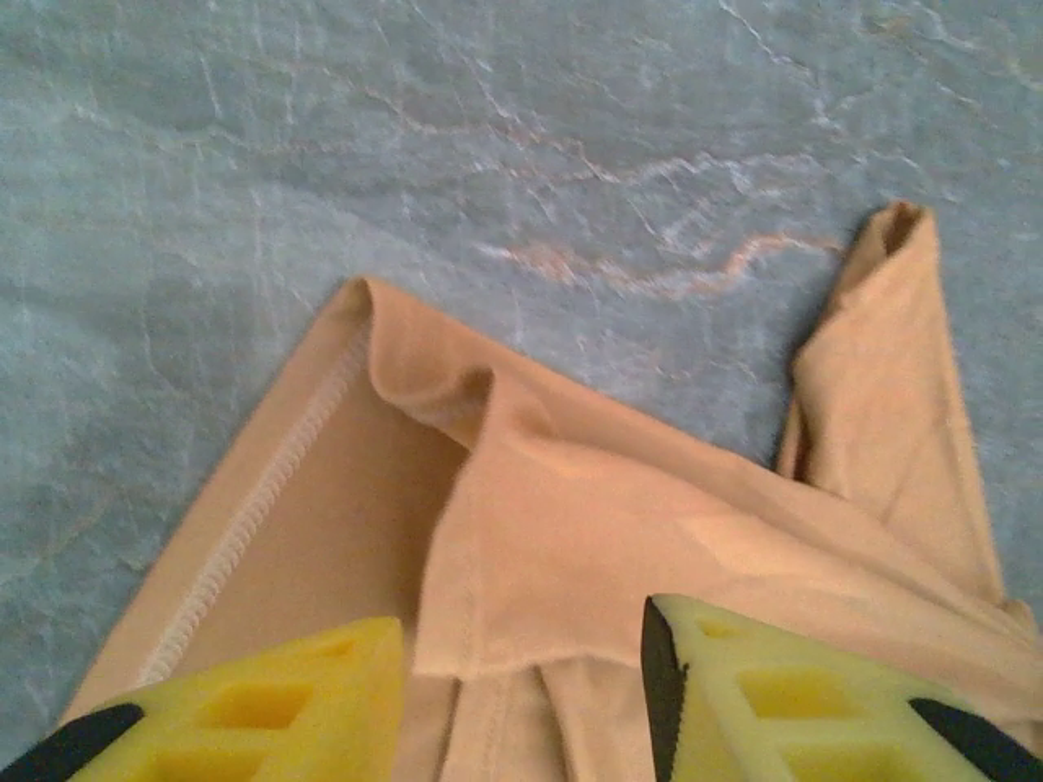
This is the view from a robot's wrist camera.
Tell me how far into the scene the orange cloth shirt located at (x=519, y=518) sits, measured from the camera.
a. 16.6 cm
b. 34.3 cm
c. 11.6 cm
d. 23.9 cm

a.

